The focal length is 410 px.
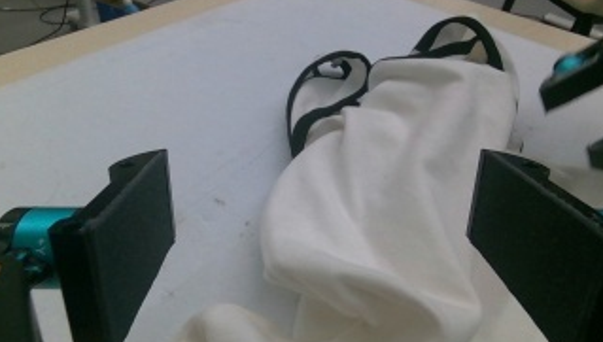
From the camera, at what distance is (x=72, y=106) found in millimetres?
303

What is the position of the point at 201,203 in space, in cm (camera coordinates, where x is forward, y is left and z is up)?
(24.4, 6.0, -1.9)

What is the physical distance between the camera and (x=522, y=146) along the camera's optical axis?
1.019ft

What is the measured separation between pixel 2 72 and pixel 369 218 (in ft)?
1.170

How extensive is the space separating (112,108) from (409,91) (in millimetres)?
215

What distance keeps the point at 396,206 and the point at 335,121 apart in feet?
0.266

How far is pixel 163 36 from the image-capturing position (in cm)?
39.2

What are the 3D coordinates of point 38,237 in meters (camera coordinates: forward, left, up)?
(0.073, 0.048, -0.012)

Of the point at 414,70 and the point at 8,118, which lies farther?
the point at 8,118

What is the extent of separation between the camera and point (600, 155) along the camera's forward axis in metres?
0.227

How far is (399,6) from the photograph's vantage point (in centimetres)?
49.9

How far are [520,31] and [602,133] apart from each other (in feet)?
0.666

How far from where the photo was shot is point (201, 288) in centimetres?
20.3

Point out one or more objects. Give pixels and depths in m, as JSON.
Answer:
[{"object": "garment", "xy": [386, 191], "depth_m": 0.203}]

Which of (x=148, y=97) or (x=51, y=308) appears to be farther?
(x=148, y=97)

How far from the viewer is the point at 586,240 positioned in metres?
0.071

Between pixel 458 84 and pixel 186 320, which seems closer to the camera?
pixel 186 320

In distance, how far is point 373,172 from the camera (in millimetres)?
214
